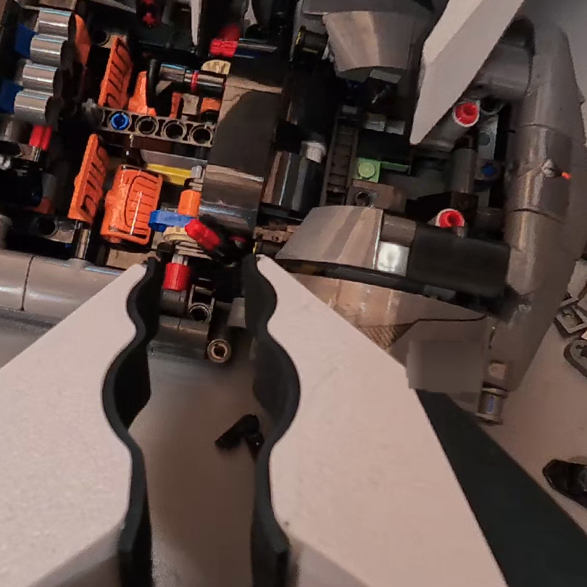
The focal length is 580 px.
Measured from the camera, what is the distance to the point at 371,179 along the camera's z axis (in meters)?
0.173

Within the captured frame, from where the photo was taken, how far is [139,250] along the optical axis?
0.557ft

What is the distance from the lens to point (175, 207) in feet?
0.567

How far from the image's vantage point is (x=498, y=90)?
16.9 cm

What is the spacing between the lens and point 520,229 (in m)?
0.158

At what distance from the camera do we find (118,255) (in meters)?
0.166

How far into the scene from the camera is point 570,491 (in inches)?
7.33
